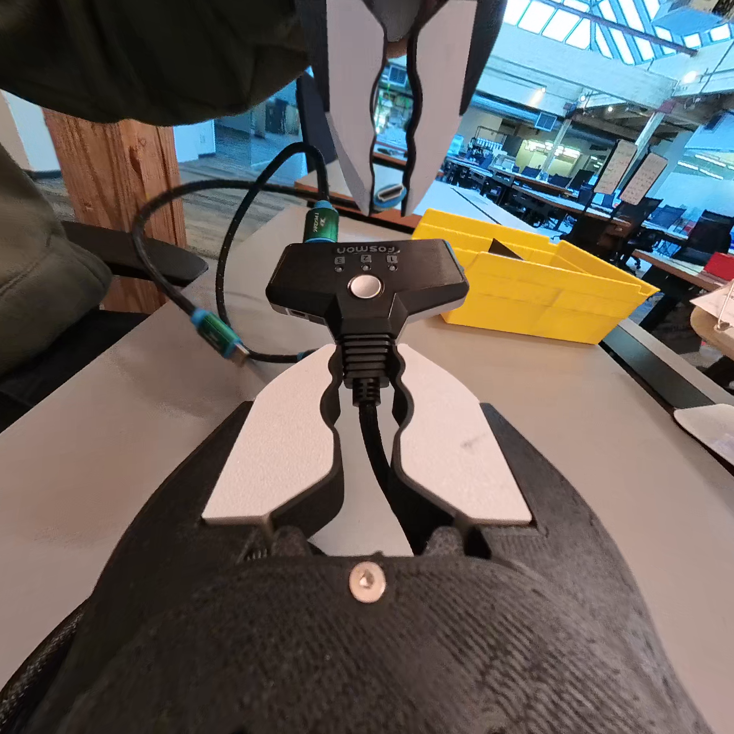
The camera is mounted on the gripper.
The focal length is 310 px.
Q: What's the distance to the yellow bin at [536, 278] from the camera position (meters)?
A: 0.380
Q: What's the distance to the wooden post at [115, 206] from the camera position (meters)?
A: 0.715
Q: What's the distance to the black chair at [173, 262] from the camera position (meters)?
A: 0.409
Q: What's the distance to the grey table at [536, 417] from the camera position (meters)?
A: 0.303
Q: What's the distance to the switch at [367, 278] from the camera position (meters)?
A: 0.148
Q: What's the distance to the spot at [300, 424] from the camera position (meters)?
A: 0.085
